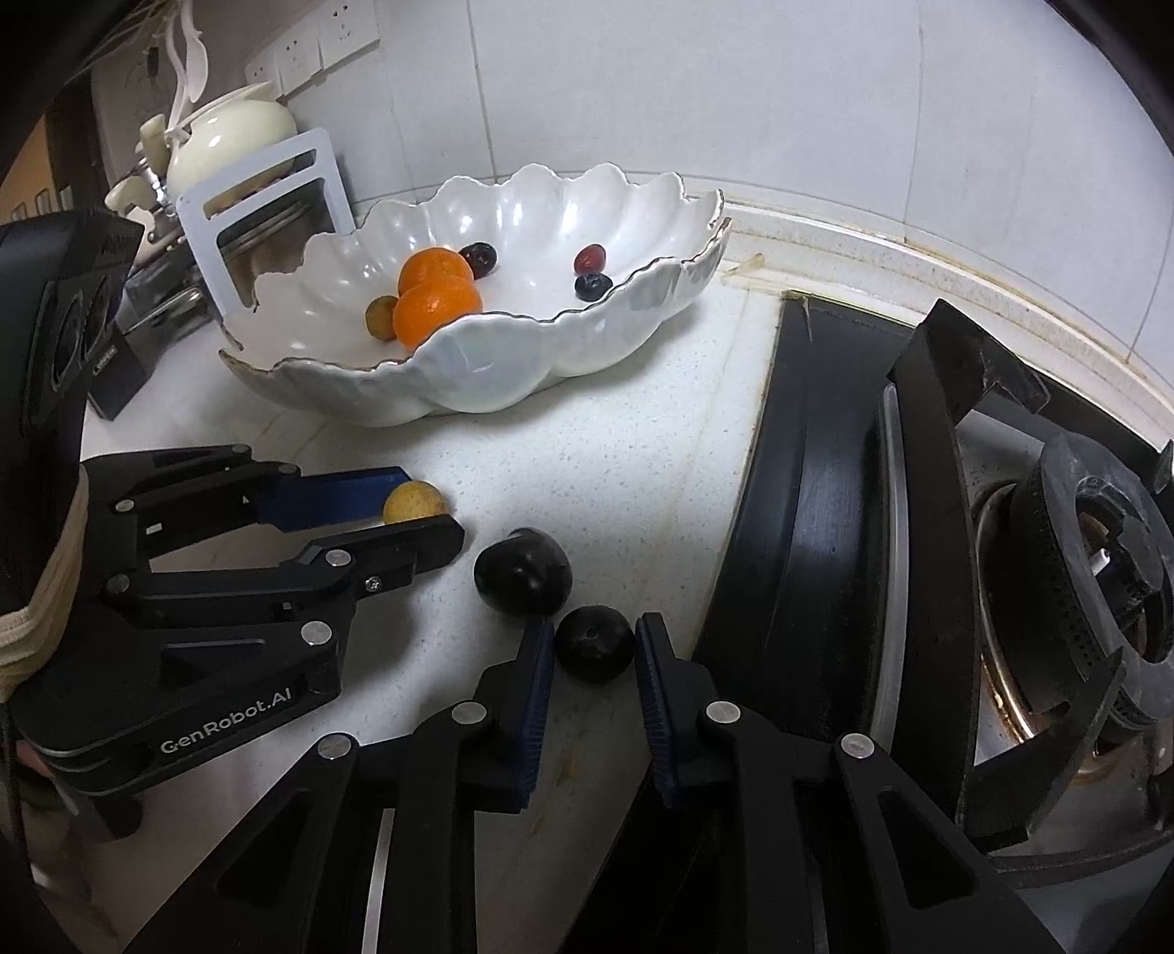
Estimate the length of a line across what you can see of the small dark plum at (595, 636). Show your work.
Physical size ≈ 2.3 cm
Edge pixels: (595, 605), (595, 685)
Size in pixels = 685 - 605 = 80 px
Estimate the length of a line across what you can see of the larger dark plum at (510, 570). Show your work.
Physical size ≈ 2.9 cm
Edge pixels: (473, 568), (571, 574)
Size in pixels = √((571 - 473)² + (574 - 568)²) = 98 px
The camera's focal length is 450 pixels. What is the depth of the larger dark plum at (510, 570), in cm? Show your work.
Depth = focal length · physical size / size in pixels = 450 · 2.9 / 98 = 13.3 cm
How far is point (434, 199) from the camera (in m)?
0.284
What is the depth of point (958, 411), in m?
0.140
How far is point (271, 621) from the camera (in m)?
0.080
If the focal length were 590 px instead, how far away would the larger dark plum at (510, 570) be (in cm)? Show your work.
Depth = focal length · physical size / size in pixels = 590 · 2.9 / 98 = 17.5 cm
